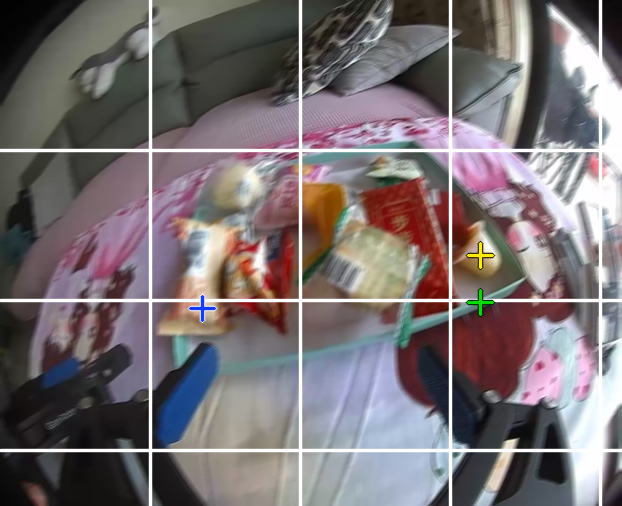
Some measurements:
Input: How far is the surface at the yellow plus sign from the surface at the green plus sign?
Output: ~4.0cm
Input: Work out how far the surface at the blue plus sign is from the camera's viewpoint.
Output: ~16.0cm
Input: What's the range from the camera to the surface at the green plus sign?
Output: ~14.3cm
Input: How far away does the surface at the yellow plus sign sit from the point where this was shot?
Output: ~15.8cm
